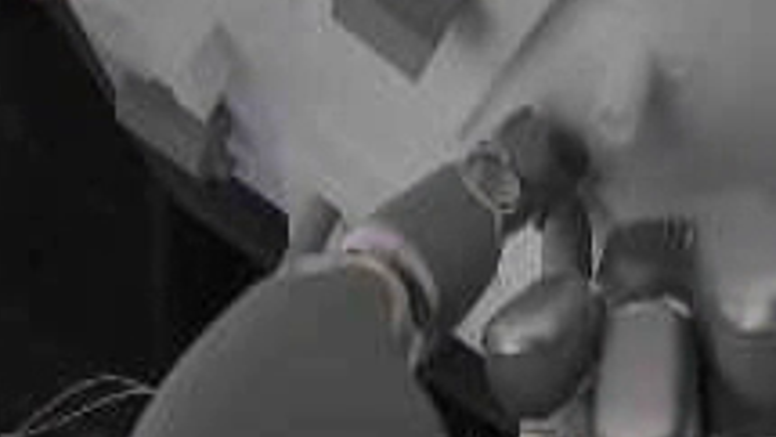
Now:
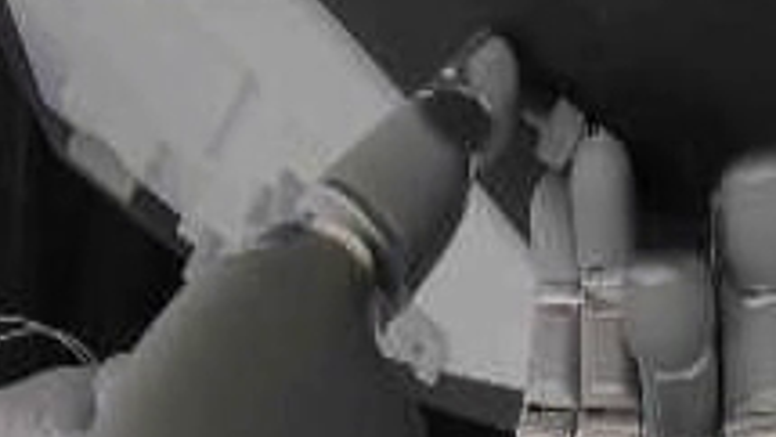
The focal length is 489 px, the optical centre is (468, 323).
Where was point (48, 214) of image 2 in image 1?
[192, 284]
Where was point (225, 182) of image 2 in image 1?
[322, 58]
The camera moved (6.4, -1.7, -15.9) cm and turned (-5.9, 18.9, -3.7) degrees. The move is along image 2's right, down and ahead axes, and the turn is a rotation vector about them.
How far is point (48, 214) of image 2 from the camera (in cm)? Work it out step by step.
Same point in image 1: (192, 284)
Lens distortion: too large to triangulate
Depth by eye ≈ 106.5 cm
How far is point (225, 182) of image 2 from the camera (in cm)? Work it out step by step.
Same point in image 1: (322, 58)
Lens distortion: too large to triangulate
Depth by eye ≈ 27.4 cm
